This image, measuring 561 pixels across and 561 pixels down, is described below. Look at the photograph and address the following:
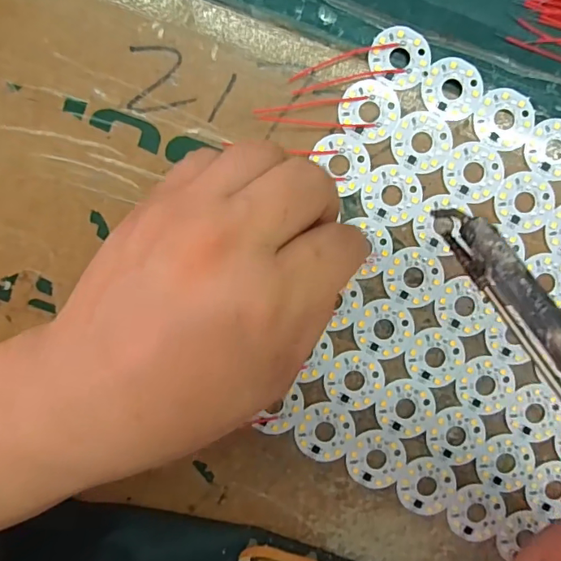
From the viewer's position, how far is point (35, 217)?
24.0 centimetres

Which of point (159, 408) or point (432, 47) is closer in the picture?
point (159, 408)

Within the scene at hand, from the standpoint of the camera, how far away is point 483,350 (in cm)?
24.9

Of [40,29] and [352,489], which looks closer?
[40,29]

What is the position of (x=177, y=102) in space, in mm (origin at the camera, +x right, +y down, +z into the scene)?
(-51, -89, 231)

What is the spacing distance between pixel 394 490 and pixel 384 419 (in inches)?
1.52

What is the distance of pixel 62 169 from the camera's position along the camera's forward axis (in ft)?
0.77

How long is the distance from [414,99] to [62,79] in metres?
0.17

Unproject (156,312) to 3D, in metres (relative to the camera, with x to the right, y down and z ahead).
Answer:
(-0.037, 0.009, 0.146)

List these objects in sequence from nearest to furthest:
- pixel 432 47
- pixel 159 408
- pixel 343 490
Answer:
pixel 159 408
pixel 432 47
pixel 343 490

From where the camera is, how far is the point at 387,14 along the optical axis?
0.742 ft

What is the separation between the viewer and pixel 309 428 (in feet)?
0.84

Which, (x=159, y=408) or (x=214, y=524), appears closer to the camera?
(x=159, y=408)

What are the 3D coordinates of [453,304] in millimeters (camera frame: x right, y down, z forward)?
(90, 11, 244)

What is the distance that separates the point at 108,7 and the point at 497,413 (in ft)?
0.93

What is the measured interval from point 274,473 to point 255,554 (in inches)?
1.40

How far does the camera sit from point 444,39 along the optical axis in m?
0.23

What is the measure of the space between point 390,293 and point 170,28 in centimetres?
17.2

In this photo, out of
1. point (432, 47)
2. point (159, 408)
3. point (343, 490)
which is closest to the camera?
point (159, 408)

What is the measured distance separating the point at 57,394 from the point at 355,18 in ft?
0.69

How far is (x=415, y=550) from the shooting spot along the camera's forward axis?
10.47 inches

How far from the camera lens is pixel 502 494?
0.26m

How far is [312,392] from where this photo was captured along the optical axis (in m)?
0.25
